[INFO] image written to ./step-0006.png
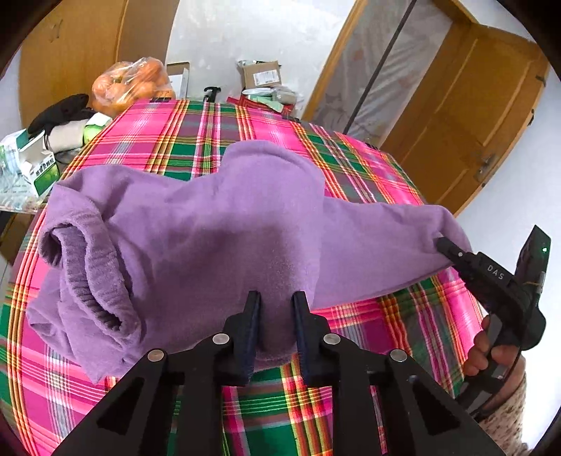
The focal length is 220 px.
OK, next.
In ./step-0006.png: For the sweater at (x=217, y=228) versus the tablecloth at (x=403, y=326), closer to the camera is the sweater.
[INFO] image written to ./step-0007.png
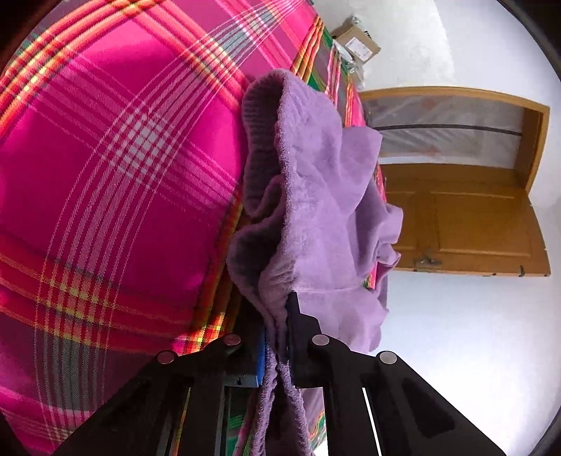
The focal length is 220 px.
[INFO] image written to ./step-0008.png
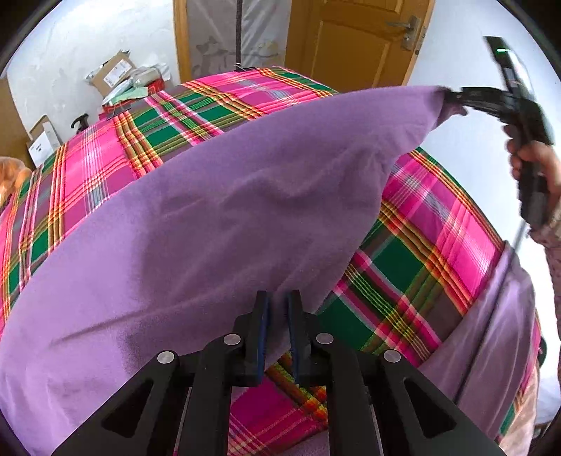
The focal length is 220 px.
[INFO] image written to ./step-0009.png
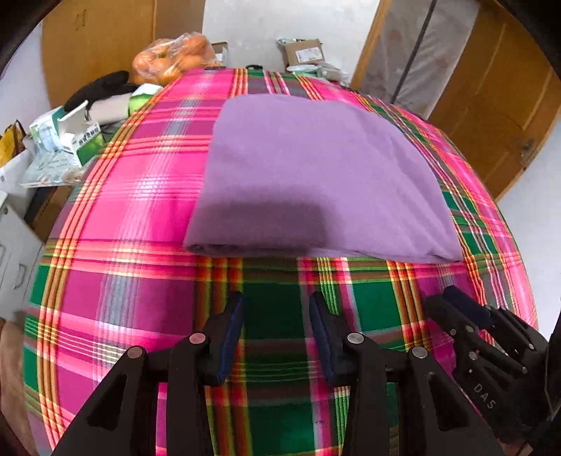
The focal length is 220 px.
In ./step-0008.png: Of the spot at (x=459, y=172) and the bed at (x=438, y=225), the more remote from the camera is the spot at (x=459, y=172).
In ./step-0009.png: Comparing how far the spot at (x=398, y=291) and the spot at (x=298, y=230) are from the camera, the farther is the spot at (x=398, y=291).
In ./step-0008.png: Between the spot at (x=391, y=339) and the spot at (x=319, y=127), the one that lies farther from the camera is the spot at (x=319, y=127).
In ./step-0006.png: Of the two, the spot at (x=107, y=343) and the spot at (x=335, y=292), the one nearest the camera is the spot at (x=107, y=343).
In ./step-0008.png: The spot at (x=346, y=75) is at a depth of 0.87 metres.
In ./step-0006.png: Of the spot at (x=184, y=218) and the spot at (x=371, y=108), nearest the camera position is the spot at (x=184, y=218).
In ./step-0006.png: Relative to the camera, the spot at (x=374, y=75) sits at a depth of 1.16 metres.
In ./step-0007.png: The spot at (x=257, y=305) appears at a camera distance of 0.10 metres.
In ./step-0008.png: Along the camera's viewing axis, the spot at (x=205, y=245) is 0.13 metres out.
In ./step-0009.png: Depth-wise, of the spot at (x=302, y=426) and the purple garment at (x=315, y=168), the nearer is the spot at (x=302, y=426).
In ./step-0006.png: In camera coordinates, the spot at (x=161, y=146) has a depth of 0.27 metres.
